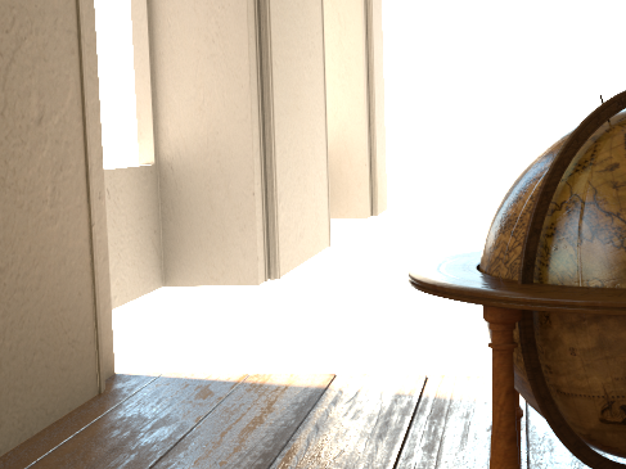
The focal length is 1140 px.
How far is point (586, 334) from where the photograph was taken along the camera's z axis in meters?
2.61

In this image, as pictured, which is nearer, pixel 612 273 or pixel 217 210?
pixel 612 273

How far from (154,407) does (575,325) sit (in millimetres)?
3471

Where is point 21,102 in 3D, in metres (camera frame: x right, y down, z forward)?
(-1.35, -0.61, 5.22)

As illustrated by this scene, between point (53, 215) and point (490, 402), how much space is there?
2.35 metres

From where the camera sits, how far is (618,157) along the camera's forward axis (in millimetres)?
2679

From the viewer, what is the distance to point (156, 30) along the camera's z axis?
10333 mm

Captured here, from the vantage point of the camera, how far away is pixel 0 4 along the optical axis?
5028 millimetres

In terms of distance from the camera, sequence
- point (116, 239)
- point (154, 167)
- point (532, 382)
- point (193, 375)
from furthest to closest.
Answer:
1. point (154, 167)
2. point (116, 239)
3. point (193, 375)
4. point (532, 382)

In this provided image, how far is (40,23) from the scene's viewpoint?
5.46 metres

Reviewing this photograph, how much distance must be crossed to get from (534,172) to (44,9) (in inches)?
132

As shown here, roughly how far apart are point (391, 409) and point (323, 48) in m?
8.61

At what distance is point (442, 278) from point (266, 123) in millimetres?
7940

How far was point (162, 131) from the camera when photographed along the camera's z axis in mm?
10406

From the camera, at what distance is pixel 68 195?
226 inches

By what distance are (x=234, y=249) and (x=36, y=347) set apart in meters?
5.13

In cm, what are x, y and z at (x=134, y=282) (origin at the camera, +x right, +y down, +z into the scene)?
(-154, 41, 972)

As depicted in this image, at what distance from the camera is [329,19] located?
1792 centimetres

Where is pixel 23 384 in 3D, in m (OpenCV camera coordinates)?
(-1.33, 0.69, 5.16)

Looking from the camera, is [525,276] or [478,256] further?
[478,256]

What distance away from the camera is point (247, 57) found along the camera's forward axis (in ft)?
33.5

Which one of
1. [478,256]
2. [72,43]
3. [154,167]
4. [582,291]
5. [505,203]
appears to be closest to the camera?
[582,291]
